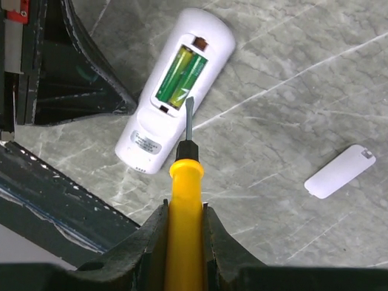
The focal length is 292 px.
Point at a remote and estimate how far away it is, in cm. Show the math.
Location: (148, 136)
Opposite edges: (138, 170), (214, 16)
Size in pixels = √((214 - 138)² + (170 - 16)²) = 172 px
True size ≈ 13.9 cm
Depth = focal length × true size / size in pixels = 292 × 13.9 / 172 = 23.6 cm
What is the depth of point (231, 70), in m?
0.230
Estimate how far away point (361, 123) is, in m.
0.238
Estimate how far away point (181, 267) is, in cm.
10.5
